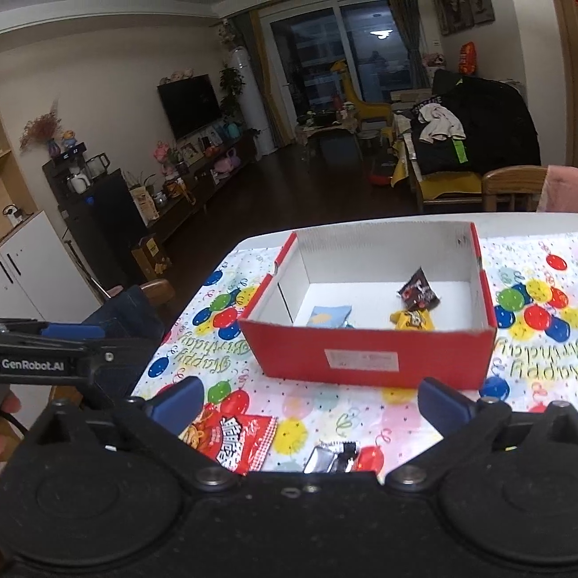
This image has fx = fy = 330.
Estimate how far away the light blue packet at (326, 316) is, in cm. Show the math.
Real size ≈ 6.1 cm
Endpoints: (309, 316), (348, 316)
Apparent size = 348 - 309 = 39 px
Depth = focal length × real size / apparent size = 330 × 6.1 / 39 = 51.6 cm
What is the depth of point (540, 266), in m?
0.467
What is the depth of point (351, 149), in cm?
372.1
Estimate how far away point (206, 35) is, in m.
3.324
